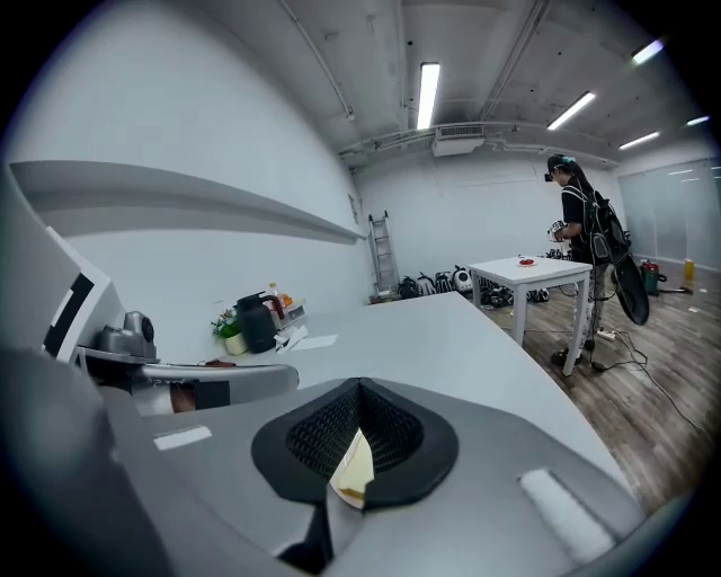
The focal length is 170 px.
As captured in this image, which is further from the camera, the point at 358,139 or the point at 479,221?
the point at 479,221

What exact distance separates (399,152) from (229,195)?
360.1cm

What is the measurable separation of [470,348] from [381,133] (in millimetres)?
3437

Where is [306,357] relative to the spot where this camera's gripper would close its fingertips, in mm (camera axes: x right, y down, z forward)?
(-154, 145, 375)

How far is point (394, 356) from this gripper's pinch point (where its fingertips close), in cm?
31.7

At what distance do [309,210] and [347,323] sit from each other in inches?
40.99

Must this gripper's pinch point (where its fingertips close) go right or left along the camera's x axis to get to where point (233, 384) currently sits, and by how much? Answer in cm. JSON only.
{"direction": "left", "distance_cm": 6.9}

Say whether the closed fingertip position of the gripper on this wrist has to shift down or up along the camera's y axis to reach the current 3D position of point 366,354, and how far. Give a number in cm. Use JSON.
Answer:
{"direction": "down", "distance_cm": 11.2}

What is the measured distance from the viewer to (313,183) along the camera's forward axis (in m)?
1.446

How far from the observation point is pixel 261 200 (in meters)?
0.804

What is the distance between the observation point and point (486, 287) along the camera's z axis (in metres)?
2.468

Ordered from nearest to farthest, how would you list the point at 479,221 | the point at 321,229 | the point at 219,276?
the point at 219,276 < the point at 321,229 < the point at 479,221

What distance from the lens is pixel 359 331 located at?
22.80 inches

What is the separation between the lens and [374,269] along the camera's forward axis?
3514 mm

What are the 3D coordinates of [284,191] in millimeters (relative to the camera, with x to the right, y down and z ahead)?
(-503, -666, 978)

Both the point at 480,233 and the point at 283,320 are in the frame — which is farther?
the point at 480,233

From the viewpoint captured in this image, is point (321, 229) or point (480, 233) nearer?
point (321, 229)

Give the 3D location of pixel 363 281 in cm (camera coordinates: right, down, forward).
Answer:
(4.6, -17.9, 287.8)

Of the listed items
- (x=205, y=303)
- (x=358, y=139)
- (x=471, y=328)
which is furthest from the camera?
(x=358, y=139)

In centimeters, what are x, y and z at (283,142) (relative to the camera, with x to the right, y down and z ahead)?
(-60.7, -117.4, 102.0)

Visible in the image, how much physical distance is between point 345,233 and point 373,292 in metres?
1.367

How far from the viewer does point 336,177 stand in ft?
7.138

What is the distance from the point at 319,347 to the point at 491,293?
2.693 meters

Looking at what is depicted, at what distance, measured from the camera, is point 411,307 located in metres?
0.699

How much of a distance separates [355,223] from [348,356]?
260.5 cm

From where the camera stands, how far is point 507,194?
245.7cm

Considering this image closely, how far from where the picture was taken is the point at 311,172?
1.425 m
